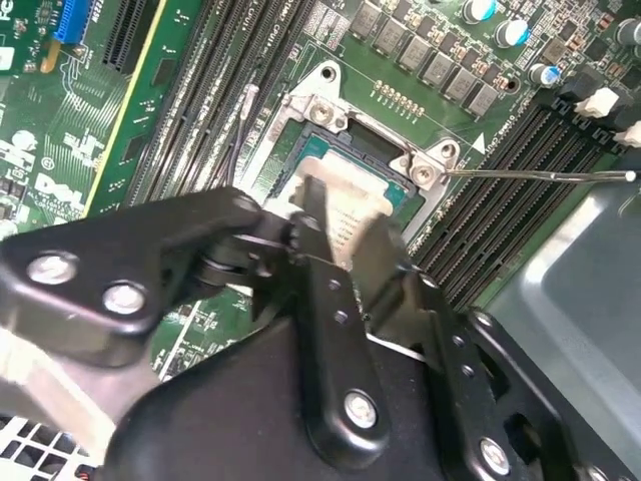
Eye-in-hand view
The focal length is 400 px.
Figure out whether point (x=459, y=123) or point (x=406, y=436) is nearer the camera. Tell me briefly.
point (x=406, y=436)
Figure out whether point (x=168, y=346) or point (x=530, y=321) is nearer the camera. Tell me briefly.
point (x=530, y=321)
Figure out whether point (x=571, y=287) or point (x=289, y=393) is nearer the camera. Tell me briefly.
point (x=289, y=393)
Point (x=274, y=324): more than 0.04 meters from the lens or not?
yes
